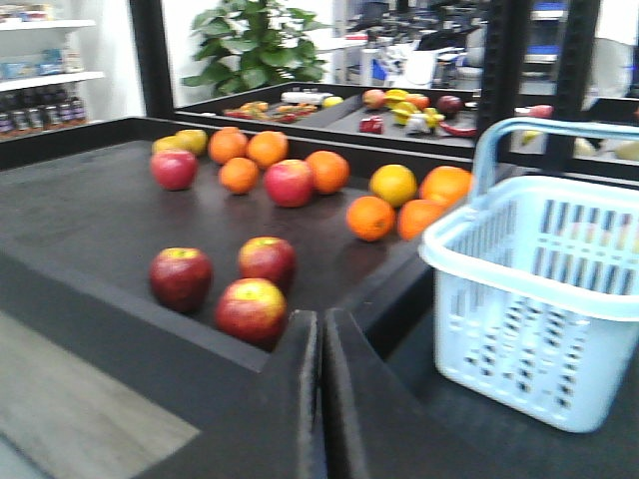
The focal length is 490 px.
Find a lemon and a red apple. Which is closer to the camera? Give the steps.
Lemon: at (393, 182), depth ≈ 92.0 cm
Red apple: at (181, 273), depth ≈ 60.2 cm
Comparison: 60.2 < 92.0
Closer to the camera: red apple
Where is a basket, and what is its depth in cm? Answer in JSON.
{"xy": [535, 259], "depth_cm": 64.7}
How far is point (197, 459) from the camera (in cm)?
6.1
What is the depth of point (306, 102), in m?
1.939
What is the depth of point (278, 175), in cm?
94.3
